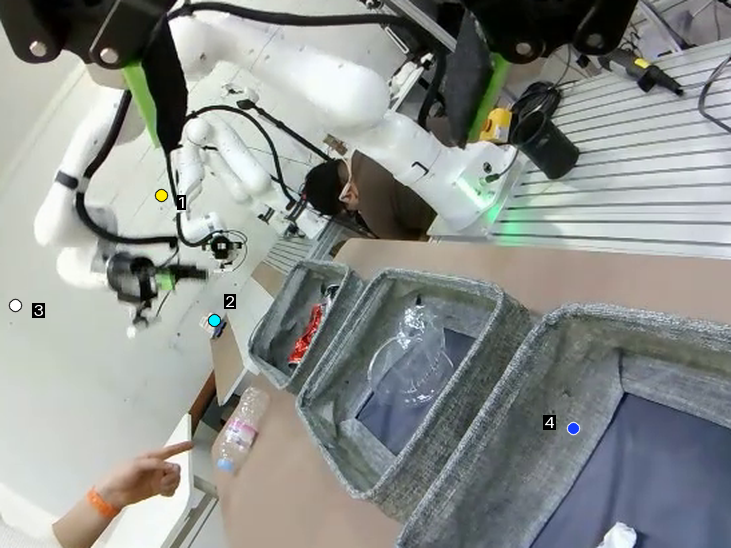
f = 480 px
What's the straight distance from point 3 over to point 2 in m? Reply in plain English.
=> Close to 1.55 metres.
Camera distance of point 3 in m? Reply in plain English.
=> Its depth is about 2.81 metres.
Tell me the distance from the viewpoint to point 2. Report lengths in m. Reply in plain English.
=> 2.89 metres from the camera.
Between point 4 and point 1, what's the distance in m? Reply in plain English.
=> Approximately 3.41 metres.
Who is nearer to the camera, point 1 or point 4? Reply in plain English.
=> Point 4, I think.
